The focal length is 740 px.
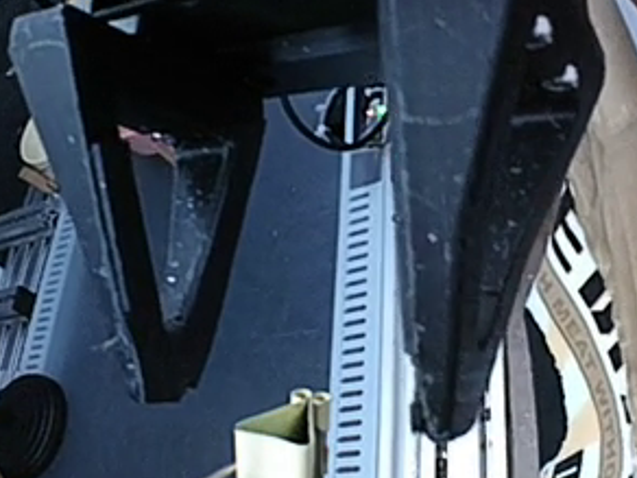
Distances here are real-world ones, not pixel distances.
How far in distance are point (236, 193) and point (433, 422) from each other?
3.04 inches

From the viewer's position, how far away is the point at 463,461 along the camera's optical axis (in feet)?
1.481

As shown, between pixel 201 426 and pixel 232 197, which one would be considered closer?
pixel 232 197

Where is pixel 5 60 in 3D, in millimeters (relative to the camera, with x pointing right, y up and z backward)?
(-1473, 809, -3189)

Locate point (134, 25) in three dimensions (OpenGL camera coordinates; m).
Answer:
(-0.038, 0.043, -0.145)

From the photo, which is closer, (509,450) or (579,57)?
(579,57)

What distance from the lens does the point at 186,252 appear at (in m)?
0.160

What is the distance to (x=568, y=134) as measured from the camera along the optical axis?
0.420 ft

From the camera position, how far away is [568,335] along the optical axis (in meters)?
0.279

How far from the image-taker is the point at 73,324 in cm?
71.0

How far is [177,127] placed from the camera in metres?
0.153

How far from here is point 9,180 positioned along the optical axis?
100.80 inches

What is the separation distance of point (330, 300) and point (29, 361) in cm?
35.0

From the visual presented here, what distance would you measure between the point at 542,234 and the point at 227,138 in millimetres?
75

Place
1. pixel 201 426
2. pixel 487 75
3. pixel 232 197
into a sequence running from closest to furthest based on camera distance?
1. pixel 487 75
2. pixel 232 197
3. pixel 201 426

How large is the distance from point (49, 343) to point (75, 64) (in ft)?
2.118

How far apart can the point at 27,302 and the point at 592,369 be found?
2.112 feet

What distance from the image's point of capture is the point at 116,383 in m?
0.640

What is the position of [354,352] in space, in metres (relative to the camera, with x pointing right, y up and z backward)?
(0.026, -0.082, -0.530)

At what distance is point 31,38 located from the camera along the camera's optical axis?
13.3 centimetres

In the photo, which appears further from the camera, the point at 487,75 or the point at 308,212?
the point at 308,212

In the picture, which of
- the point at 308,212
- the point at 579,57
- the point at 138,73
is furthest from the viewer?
the point at 308,212

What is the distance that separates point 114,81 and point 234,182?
0.132 feet
